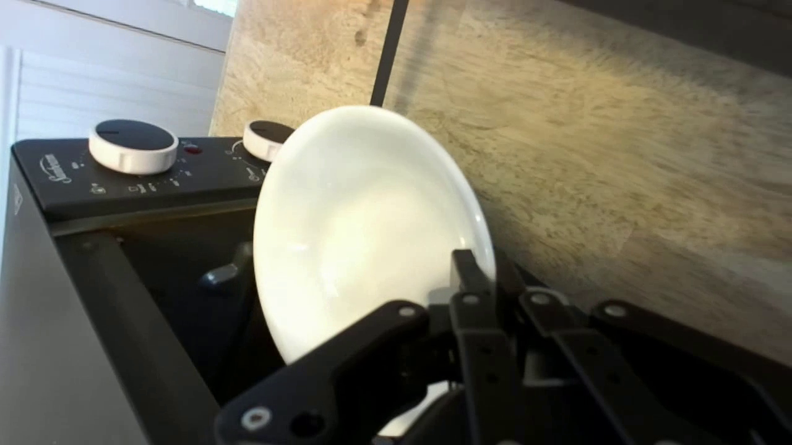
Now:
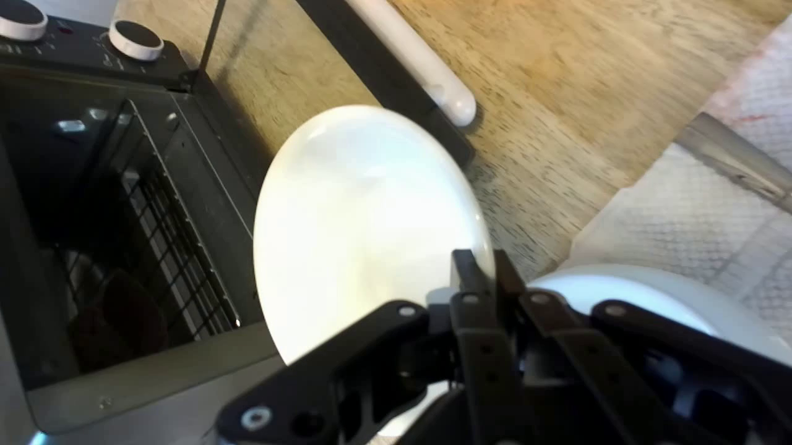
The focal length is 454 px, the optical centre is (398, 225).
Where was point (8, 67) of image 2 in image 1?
[144, 214]
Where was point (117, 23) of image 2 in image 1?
[252, 125]
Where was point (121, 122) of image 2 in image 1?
hidden
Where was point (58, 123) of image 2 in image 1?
[207, 275]
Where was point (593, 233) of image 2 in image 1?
out of view
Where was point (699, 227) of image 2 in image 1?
out of view
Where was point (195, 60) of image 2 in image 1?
hidden
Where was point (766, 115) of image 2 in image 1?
out of view
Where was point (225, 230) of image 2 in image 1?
hidden
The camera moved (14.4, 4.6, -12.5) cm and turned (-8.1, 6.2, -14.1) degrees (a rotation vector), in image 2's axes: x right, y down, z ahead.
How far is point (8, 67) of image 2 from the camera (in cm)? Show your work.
Match in image 1: (144, 214)
Lens distortion: small
With the camera's turn undone = (144, 214) rotated by (8.1, -6.2, 14.1) degrees = (88, 72)
Shift in x = 88 - 8 = 80 px
Pixels from centre = 88 - 398 = -310 px
Depth = (focal length × move right - pixels from centre × move ahead) / shift = (454 × 14.4 - (-310) × (-12.5)) / 80 = (6537.6 - 3875) / 80 = 2662.6 / 80 = 33.3 cm
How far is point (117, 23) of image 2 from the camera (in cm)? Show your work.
Match in image 1: (252, 125)
Lens distortion: small
With the camera's turn undone = (252, 125) rotated by (8.1, -6.2, 14.1) degrees = (227, 7)
Shift in x = 227 - 117 = 110 px
Pixels from centre = 227 - 398 = -171 px
Depth = (focal length × move right - pixels from centre × move ahead) / shift = (454 × 14.4 - (-171) × (-12.5)) / 110 = (6537.6 - 2137.5) / 110 = 4400.1 / 110 = 40.0 cm
